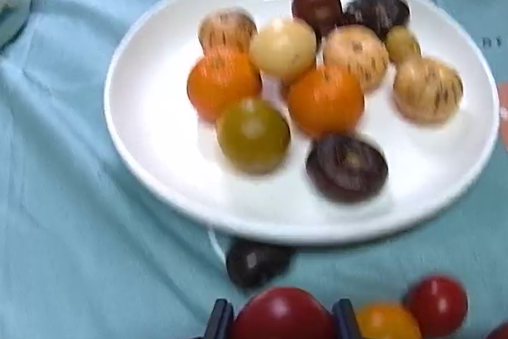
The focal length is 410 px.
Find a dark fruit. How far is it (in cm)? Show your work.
Pixel: (344, 167)
Edge pixels: (309, 151), (381, 187)
Apparent size = sqrt((381 - 309)^2 + (187 - 151)^2) = 80 px
True size ≈ 4.2 cm
Depth = focal length * true size / apparent size = 410 * 4.2 / 80 = 21.5 cm
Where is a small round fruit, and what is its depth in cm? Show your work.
Pixel: (253, 134)
Edge pixels: (226, 108), (281, 162)
Apparent size = sqrt((281 - 226)^2 + (162 - 108)^2) = 77 px
True size ≈ 4.1 cm
Depth = focal length * true size / apparent size = 410 * 4.1 / 77 = 21.8 cm
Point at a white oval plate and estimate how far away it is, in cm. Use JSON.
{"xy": [172, 152], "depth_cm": 23.2}
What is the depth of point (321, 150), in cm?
21.1
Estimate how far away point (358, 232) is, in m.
0.181
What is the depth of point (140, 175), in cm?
19.7
